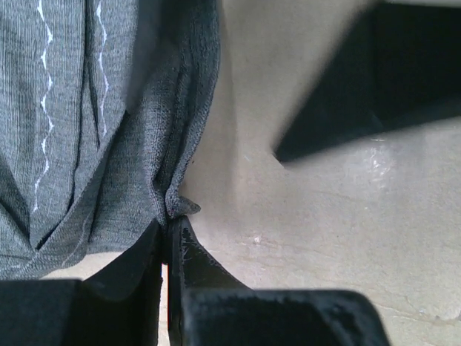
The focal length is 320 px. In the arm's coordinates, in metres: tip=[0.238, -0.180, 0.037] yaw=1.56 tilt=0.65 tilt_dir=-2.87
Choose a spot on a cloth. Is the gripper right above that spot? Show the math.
Cloth: at (67, 167)
Spot straight below the gripper: (184, 206)
Gap right in the picture: about -0.062 m
Gap up in the picture: about 0.021 m
Picture right, in the arm's axes = (cos(yaw), sin(yaw)) = (cos(1.56), sin(1.56)) = (0.011, 1.000)
Picture up, in the arm's axes = (-sin(yaw), cos(yaw)) = (-1.000, 0.011)
Move = gap right * picture right + gap up * picture up = -0.062 * (0.011, 1.000) + 0.021 * (-1.000, 0.011) = (-0.022, -0.062) m
Target = tip + move = (0.238, -0.180) + (-0.022, -0.062) = (0.216, -0.242) m
Distance to move = sqrt((-0.022)^2 + (-0.062)^2) = 0.066 m
Lined up (within 0.02 m)? 0.066 >= 0.02, so no
